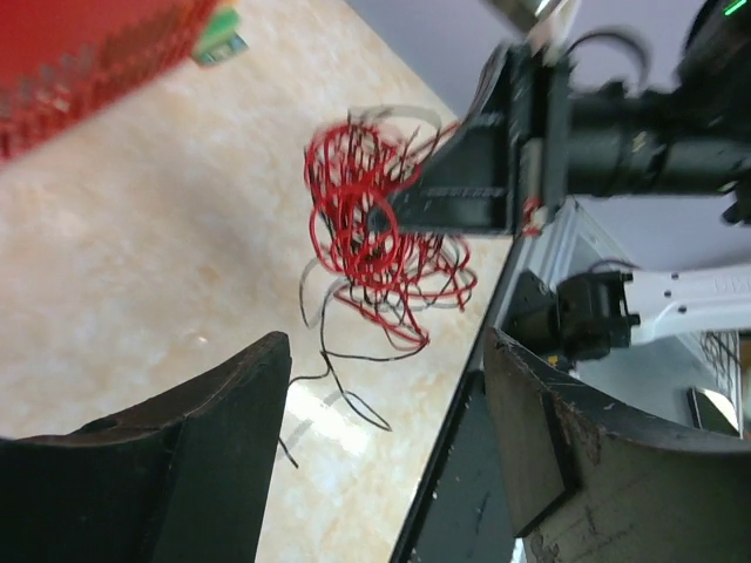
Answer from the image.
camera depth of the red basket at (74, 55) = 28.2 centimeters
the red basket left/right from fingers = left by 19.4 centimeters
